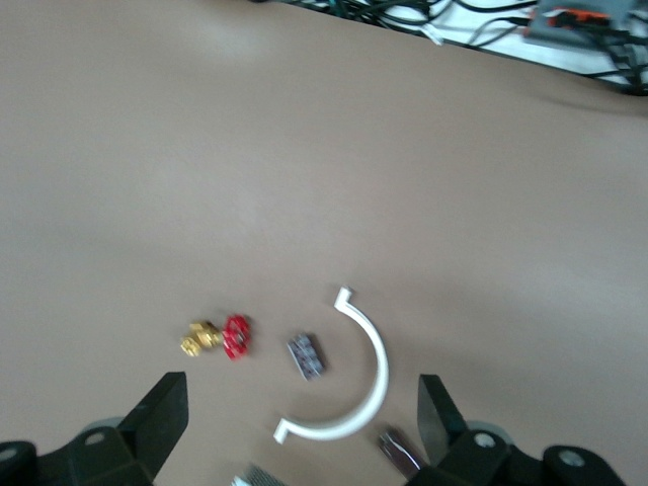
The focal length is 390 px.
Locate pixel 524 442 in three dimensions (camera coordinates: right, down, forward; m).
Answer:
(0.233, 0.231, 0.458)

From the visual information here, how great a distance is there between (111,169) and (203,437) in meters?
0.363

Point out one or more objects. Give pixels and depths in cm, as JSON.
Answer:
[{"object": "capacitor", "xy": [399, 452], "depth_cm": 44.9}]

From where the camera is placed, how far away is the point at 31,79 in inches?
20.23

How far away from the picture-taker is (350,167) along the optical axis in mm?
478

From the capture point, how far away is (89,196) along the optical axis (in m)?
0.507

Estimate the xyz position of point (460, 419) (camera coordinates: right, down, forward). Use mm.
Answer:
(40, 52, 117)

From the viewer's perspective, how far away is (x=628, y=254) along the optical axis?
1.475ft

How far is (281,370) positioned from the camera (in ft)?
1.588

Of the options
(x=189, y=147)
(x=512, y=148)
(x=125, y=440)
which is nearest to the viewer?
(x=125, y=440)

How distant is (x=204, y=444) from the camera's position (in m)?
0.492

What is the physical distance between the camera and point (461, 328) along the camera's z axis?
46.5 cm

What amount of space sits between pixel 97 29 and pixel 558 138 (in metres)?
0.593

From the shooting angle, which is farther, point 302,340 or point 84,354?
point 84,354

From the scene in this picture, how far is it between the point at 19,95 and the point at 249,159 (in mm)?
324

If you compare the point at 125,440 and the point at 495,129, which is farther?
the point at 495,129

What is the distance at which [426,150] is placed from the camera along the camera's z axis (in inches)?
18.52

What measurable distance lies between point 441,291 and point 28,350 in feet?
1.766
